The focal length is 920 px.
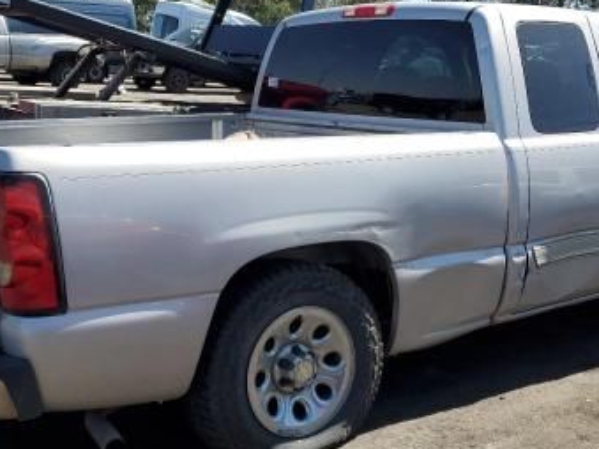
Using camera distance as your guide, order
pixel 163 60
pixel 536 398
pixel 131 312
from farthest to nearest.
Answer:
pixel 163 60, pixel 536 398, pixel 131 312

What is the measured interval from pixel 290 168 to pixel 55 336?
1.04 m

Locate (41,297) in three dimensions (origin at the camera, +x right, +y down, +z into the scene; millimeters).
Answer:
(-805, 229, 2887)

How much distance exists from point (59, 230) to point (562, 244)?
2.50 meters

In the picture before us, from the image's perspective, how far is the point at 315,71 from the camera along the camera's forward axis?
5003 millimetres

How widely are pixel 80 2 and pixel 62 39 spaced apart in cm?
315

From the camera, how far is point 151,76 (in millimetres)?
19102

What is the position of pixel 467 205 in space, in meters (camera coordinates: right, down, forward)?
(0.71, -0.08, 3.91)

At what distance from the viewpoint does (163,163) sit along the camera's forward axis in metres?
3.05

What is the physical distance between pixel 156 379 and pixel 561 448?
1.82 meters

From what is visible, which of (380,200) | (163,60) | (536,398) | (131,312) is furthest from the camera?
(163,60)

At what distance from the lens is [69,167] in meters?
2.88

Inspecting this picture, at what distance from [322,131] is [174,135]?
937 millimetres

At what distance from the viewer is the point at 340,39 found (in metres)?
4.90

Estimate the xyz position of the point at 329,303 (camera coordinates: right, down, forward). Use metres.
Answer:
(0.12, 0.31, 3.57)

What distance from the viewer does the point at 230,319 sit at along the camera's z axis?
333cm

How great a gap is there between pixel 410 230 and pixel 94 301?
1373 millimetres

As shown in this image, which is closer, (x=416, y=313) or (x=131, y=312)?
(x=131, y=312)

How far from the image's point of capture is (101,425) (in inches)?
130

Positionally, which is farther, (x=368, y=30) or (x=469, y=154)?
(x=368, y=30)

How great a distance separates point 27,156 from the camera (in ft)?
9.34

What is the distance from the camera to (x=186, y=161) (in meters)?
3.11

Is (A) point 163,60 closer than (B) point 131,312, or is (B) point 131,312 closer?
(B) point 131,312
